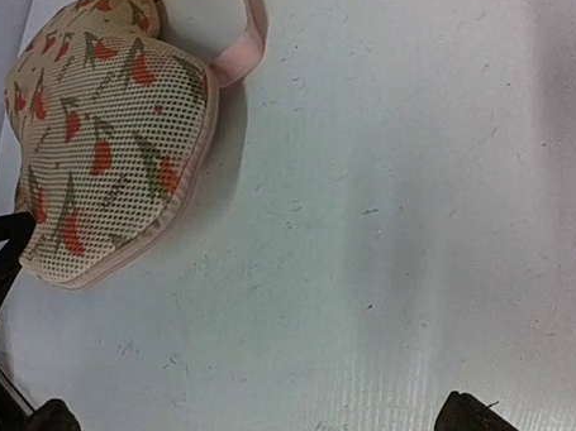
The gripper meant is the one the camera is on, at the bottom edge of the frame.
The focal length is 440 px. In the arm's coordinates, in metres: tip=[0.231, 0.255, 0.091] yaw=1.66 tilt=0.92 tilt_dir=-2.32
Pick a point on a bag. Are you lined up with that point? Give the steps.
Bag: at (109, 152)
Going straight down, the gripper lands at: (421, 360)
Error right in the picture ≈ -0.152 m
Error up in the picture ≈ 0.111 m
Picture right, in the arm's axes = (cos(yaw), sin(yaw)) = (cos(1.66), sin(1.66)) = (-0.089, 0.996)
Picture up, in the arm's axes = (-sin(yaw), cos(yaw)) = (-0.996, -0.089)
Move = error right * picture right + error up * picture up = -0.152 * (-0.089, 0.996) + 0.111 * (-0.996, -0.089) = (-0.097, -0.161) m
Target = tip + move = (0.231, 0.255) + (-0.097, -0.161) = (0.134, 0.094) m
Length of the move = sqrt((-0.097)^2 + (-0.161)^2) = 0.188 m
Lined up (within 0.02 m)? 0.188 >= 0.02, so no
